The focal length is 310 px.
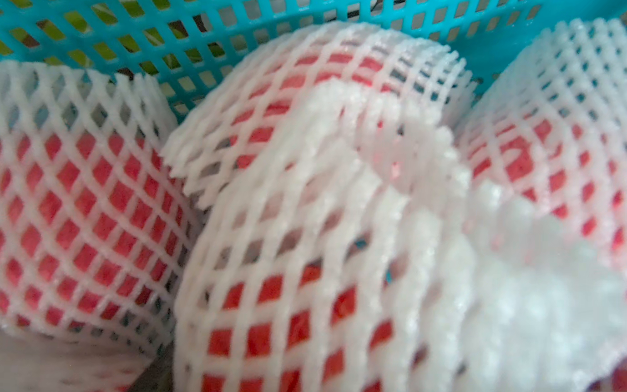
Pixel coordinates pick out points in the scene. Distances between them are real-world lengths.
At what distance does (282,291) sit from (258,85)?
0.216ft

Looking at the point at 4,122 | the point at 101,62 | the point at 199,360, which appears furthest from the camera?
the point at 101,62

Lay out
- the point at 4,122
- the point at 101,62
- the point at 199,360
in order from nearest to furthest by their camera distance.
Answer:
1. the point at 199,360
2. the point at 4,122
3. the point at 101,62

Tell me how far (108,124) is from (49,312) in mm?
61

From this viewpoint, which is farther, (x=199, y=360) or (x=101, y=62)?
(x=101, y=62)

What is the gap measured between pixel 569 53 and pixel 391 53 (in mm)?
59

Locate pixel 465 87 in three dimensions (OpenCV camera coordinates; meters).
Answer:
(0.062, -0.042, 0.121)

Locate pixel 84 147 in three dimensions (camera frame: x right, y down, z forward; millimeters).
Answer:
(-77, -16, 102)

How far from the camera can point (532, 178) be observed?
89 mm

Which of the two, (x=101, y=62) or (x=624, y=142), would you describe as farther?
(x=101, y=62)

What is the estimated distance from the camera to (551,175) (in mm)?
89

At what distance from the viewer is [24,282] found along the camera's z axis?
3.87 inches

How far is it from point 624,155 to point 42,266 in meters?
0.178

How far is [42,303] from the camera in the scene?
0.330 feet

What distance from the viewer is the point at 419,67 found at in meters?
0.110

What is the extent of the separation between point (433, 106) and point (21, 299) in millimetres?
148

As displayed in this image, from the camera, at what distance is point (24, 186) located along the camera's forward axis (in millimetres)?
97

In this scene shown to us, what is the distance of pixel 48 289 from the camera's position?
0.328 ft

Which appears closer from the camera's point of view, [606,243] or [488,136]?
[606,243]

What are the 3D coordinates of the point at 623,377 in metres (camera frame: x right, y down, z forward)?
(0.096, 0.052, 0.099)

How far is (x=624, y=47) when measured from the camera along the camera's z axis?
9.8cm

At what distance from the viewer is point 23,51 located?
0.112 meters
